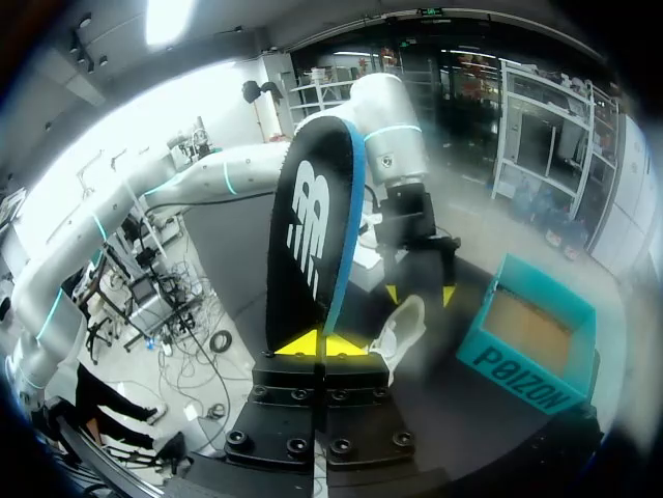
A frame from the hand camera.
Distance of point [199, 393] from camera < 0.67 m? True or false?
false
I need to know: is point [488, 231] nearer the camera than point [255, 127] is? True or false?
true
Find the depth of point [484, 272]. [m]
roughly 0.600 m
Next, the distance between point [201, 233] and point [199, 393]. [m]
roughly 1.128 m
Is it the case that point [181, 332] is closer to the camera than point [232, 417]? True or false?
false
